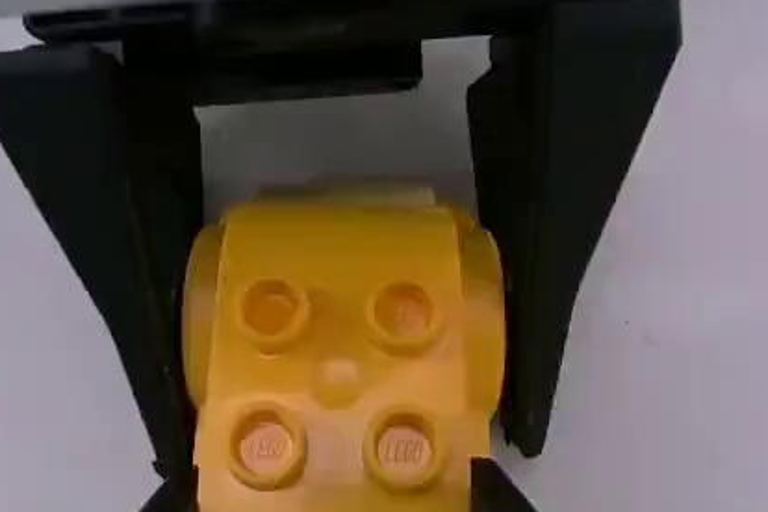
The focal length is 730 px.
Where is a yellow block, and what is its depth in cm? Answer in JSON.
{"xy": [344, 316], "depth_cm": 9.3}
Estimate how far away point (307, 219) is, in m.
0.10
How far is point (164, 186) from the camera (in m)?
0.12
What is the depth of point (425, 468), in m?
0.08
